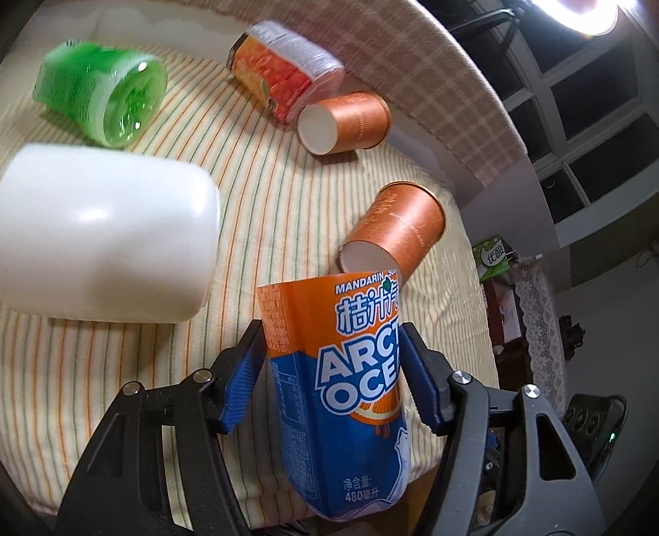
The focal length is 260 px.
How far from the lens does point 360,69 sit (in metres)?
0.246

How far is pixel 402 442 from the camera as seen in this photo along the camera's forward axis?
93mm

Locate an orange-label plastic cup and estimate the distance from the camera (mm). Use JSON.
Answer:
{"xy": [283, 76], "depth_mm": 175}

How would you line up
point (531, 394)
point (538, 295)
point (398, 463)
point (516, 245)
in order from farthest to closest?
point (538, 295) > point (516, 245) > point (398, 463) > point (531, 394)

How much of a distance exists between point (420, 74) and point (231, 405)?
0.375 m

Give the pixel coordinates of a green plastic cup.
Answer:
[103, 97]

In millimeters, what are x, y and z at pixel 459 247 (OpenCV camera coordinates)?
(210, -31, 377)

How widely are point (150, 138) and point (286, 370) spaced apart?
184 millimetres

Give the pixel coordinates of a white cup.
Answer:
(103, 234)

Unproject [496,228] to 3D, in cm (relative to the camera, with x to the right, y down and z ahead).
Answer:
(49.1, -11.4, 63.5)

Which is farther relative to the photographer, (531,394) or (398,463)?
(398,463)

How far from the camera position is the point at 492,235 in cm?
67.9

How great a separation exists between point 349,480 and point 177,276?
0.344ft

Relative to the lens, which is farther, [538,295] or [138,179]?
[538,295]

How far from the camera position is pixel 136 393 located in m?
0.064

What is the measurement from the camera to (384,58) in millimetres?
230

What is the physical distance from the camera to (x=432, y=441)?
0.194m

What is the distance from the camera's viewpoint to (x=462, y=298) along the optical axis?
320 mm

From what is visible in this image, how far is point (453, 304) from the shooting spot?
29.6 cm

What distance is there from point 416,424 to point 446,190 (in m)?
0.388
